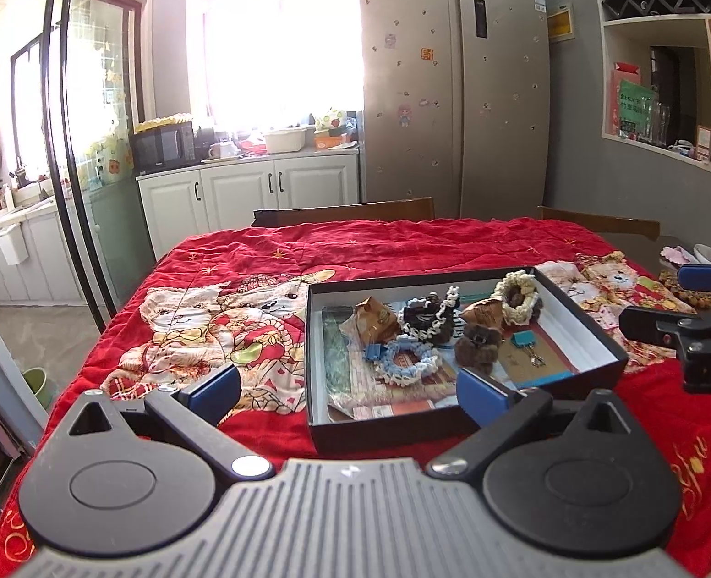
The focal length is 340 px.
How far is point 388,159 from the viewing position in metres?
1.428

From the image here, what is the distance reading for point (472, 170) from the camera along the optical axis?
1449mm

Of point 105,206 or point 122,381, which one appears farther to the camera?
point 105,206

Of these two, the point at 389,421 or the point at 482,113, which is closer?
the point at 389,421

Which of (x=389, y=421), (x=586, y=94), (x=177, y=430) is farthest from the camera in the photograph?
(x=586, y=94)

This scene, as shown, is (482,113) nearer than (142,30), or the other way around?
(482,113)

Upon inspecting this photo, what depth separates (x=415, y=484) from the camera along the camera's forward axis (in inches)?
2.15

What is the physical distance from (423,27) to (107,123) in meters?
1.877

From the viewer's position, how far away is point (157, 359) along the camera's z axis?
35.0 cm

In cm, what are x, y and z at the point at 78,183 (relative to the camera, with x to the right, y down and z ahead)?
(-144.6, -55.0, 128.0)

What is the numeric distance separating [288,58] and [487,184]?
152.5 centimetres

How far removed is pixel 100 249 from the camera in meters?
1.649

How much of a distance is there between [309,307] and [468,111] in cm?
135.7

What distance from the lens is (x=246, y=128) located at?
197.1 centimetres

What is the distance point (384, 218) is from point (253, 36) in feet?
6.283

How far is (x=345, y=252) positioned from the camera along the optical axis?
23.09 inches

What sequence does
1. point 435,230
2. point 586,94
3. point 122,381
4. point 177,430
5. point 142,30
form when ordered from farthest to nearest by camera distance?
point 142,30 > point 586,94 > point 435,230 > point 122,381 > point 177,430

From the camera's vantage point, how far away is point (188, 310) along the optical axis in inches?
17.49

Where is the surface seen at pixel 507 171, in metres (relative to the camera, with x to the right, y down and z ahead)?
(0.727, -0.558, 1.449)

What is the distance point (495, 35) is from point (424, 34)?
346 mm

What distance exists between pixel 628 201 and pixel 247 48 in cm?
235.5

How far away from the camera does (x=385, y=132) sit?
1368 millimetres

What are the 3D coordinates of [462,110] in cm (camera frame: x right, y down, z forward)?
(47.5, -79.0, 131.7)
